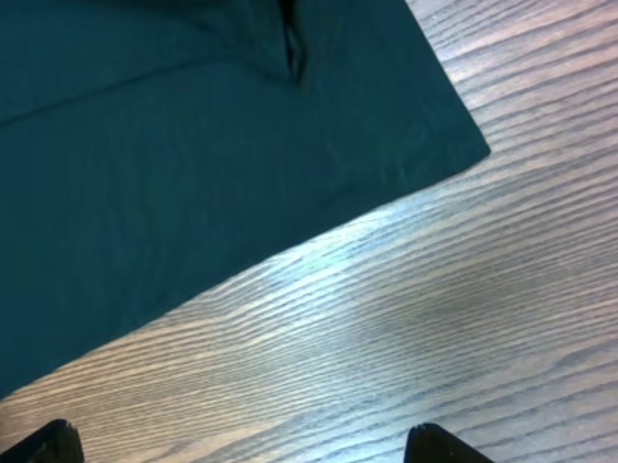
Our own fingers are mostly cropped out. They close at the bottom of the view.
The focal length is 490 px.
Aiming the tool tip at the dark fabric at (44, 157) without moving forward requires 13.3 cm left and 0.3 cm up.
